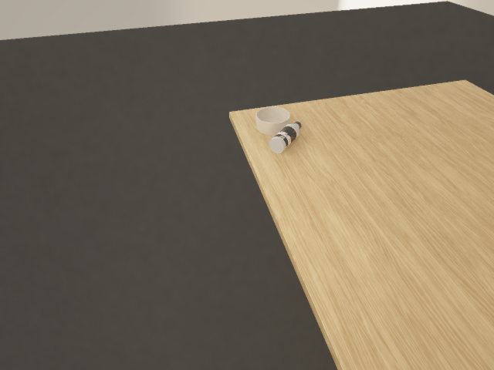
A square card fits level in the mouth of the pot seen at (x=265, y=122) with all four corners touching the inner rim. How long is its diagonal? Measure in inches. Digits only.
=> 4.7
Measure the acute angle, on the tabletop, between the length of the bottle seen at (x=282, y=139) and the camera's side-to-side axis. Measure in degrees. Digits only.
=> 57
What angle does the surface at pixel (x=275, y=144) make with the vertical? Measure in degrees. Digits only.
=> 1
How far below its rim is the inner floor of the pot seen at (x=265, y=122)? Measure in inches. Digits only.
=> 1.8
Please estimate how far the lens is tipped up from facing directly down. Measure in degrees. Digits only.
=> 50
